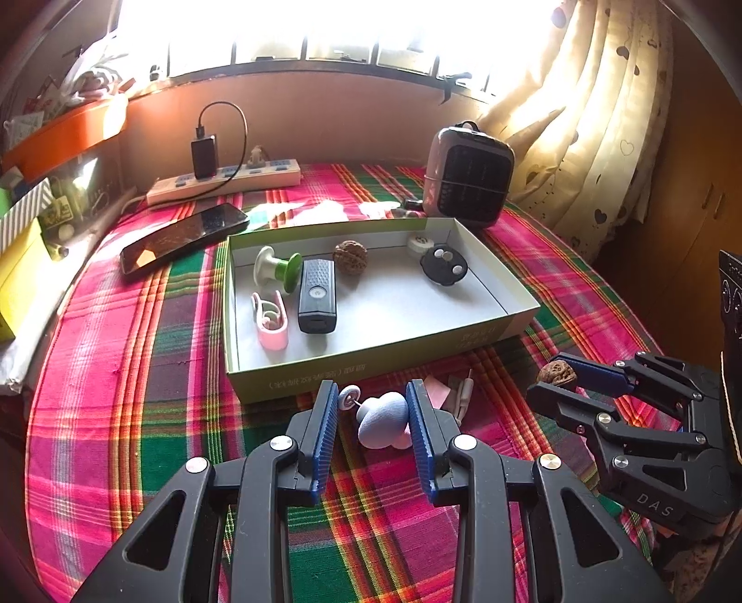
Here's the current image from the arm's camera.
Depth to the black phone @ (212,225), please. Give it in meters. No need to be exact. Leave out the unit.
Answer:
0.28
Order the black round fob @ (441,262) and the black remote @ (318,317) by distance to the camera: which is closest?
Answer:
black remote
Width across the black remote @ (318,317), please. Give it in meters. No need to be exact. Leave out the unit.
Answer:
0.03
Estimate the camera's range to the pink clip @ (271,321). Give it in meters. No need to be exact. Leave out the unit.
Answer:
0.19
